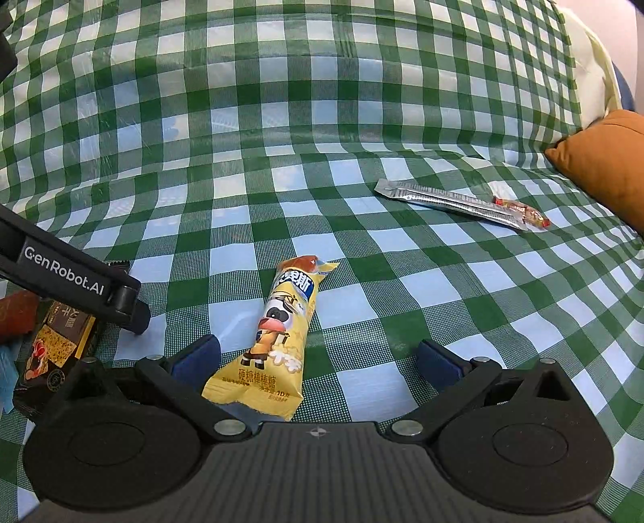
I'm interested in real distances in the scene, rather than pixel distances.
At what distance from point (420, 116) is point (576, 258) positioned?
0.262 metres

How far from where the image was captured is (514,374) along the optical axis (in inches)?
3.04

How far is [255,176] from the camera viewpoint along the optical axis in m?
0.290

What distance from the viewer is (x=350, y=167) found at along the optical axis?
307mm

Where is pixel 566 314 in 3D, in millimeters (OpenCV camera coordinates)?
(173, 32, 155)

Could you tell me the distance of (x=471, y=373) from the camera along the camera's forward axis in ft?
0.255

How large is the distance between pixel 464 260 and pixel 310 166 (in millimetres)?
184

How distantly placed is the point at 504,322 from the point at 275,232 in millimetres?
169

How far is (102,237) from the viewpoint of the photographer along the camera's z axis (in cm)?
21.3

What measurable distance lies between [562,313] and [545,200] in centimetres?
21.2

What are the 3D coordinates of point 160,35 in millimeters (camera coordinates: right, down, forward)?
(-186, -276, 236)

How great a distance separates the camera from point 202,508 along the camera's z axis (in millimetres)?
33

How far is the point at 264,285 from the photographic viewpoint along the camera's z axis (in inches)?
6.95

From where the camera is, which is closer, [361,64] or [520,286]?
[520,286]

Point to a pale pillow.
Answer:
[592, 77]

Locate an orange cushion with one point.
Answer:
[604,161]

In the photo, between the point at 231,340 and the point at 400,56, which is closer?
the point at 231,340

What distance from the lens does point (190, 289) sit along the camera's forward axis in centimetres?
17.1

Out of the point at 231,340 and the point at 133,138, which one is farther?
the point at 133,138
